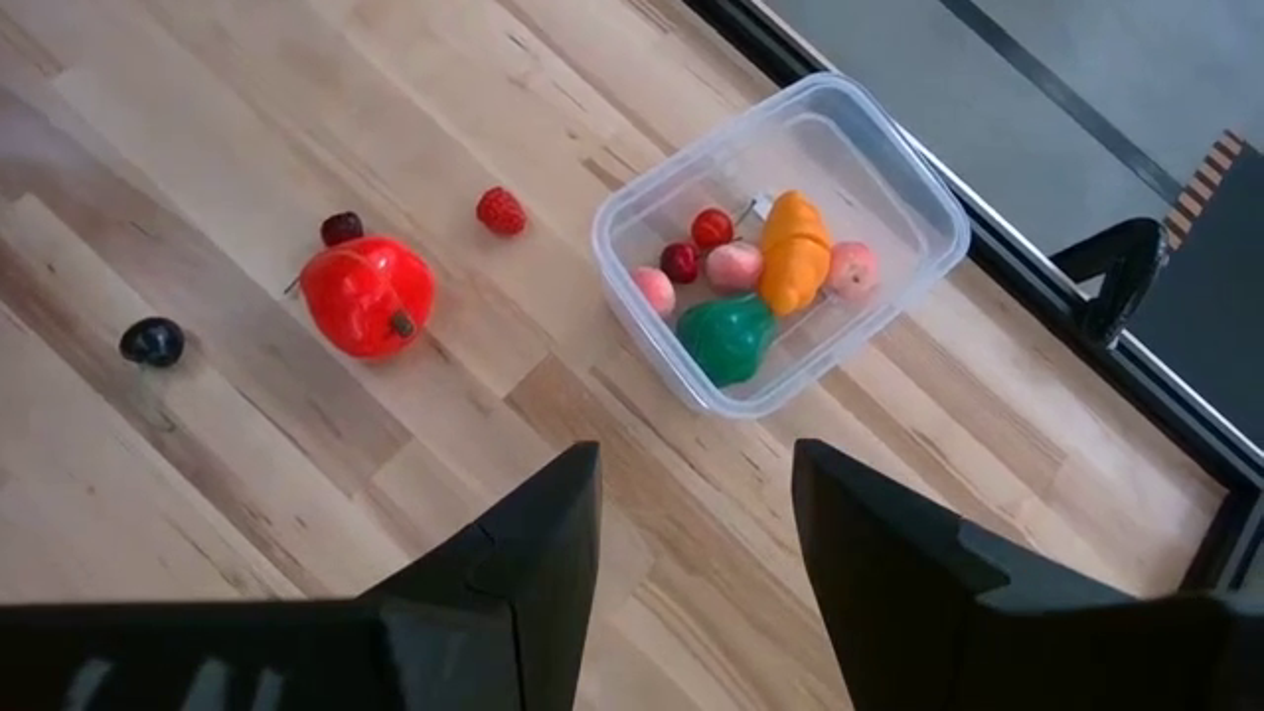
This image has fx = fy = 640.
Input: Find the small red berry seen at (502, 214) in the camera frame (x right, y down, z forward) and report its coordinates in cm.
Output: (-7.8, -7.8, 35.2)
